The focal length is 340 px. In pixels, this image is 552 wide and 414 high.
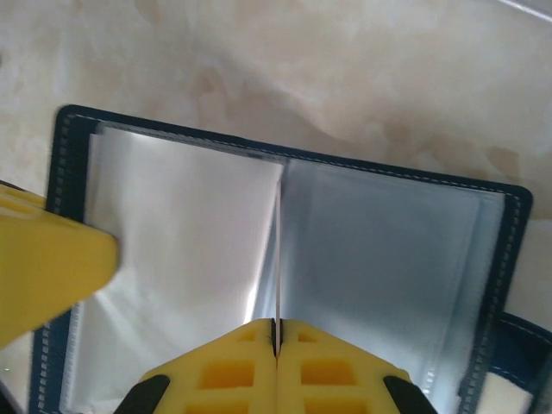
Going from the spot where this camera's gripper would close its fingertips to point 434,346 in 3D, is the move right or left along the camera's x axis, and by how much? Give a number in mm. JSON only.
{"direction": "right", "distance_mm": 57}

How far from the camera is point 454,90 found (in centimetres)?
11.9

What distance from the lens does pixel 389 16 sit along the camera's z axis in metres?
0.13

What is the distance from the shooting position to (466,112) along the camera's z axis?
0.387 ft

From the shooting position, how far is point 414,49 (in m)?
0.12

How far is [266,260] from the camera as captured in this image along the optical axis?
5.07 inches

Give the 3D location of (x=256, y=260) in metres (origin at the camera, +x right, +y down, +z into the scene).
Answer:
(-0.007, 0.018, 0.127)

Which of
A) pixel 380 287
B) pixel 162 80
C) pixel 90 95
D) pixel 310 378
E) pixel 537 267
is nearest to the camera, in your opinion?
pixel 310 378

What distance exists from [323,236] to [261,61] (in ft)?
0.28

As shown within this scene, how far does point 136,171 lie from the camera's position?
0.347ft

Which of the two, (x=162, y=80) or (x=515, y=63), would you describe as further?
(x=162, y=80)

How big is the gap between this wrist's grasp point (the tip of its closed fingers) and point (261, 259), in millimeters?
39

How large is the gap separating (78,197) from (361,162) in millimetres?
99

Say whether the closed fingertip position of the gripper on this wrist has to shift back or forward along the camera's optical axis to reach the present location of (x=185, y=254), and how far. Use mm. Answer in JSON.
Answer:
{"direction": "forward", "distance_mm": 21}

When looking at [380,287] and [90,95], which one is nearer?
[380,287]

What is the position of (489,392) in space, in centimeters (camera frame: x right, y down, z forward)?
(7.3, 6.2, 11.6)

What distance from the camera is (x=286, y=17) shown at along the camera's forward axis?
0.15 meters

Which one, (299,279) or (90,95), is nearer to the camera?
(299,279)

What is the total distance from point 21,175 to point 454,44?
0.28 metres

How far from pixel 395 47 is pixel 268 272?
9.8cm

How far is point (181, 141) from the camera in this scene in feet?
0.35

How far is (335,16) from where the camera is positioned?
13.8 cm

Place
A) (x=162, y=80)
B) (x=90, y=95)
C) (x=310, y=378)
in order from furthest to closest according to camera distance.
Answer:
(x=90, y=95)
(x=162, y=80)
(x=310, y=378)

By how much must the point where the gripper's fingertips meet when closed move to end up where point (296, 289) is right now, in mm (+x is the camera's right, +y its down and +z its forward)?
(8, -3, 48)

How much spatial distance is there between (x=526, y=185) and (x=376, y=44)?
2.91 inches

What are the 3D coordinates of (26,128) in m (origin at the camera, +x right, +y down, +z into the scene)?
(-0.179, -0.058, 0.240)
